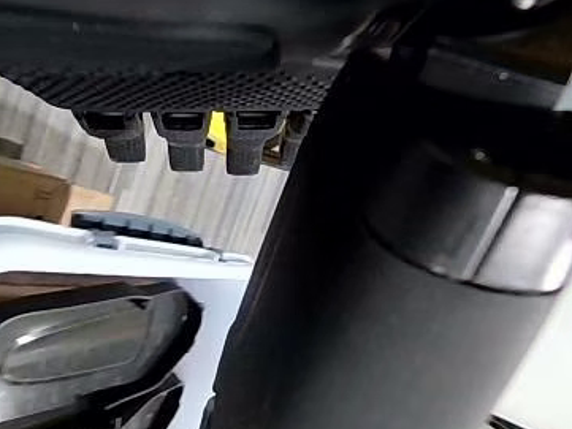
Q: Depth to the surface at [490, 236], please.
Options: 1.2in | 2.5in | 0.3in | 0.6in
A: 2.5in
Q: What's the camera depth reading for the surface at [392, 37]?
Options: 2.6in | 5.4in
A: 2.6in
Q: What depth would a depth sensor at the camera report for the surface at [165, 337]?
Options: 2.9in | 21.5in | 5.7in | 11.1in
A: 21.5in
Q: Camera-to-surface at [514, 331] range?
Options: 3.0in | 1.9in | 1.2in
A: 3.0in
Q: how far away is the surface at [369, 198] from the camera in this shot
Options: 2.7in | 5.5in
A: 2.7in
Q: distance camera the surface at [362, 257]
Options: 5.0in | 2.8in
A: 2.8in
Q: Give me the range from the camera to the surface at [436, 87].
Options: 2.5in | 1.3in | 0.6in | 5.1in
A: 2.5in
